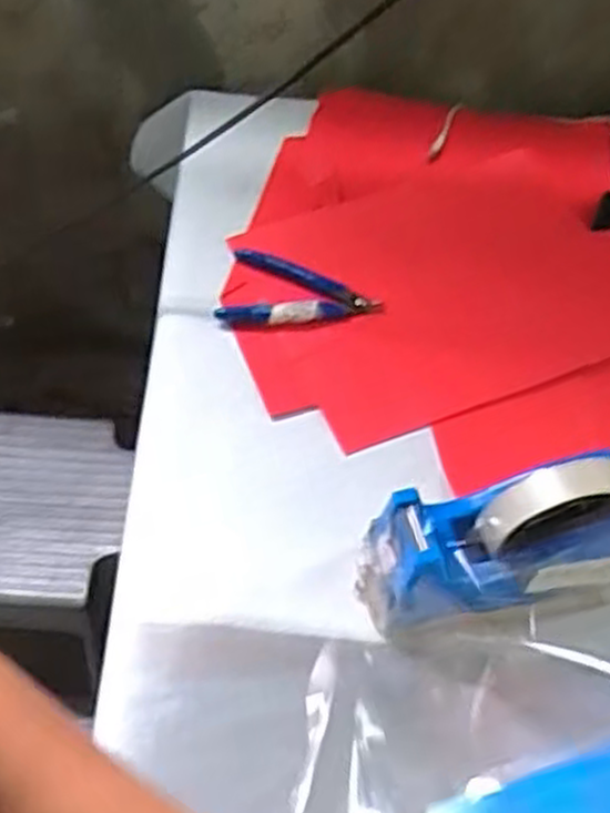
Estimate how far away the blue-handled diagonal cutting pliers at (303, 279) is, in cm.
66.2
